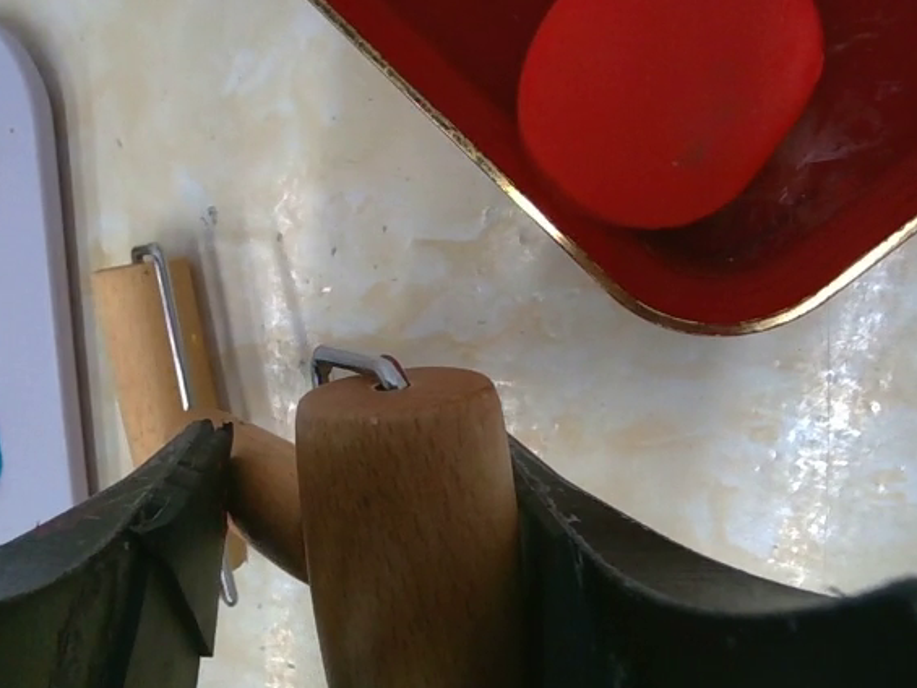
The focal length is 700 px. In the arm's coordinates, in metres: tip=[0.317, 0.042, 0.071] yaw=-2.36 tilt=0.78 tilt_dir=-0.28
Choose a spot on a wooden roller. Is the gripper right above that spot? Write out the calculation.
Wooden roller: pixel (403, 451)
Going straight down, the gripper lands at: (353, 435)
Offset right in the picture ≈ 0.028 m
Offset up in the picture ≈ 0.016 m, after correcting for the viewing angle (in raw pixels, the point is below the landing spot)
Picture right, in the arm's axes = (cos(yaw), sin(yaw)) = (cos(-2.36), sin(-2.36)) = (-0.710, -0.704)
Picture up, in the arm's axes = (-sin(yaw), cos(yaw)) = (0.704, -0.710)
Move = offset right * picture right + offset up * picture up = 0.028 * (-0.710, -0.704) + 0.016 * (0.704, -0.710) = (-0.009, -0.031) m
New position = tip + move = (0.317, 0.042) + (-0.009, -0.031) = (0.308, 0.011) m
Length of the move = sqrt((-0.009)^2 + (-0.031)^2) = 0.032 m
Lined up (within 0.02 m)? 0.032 >= 0.02, so no
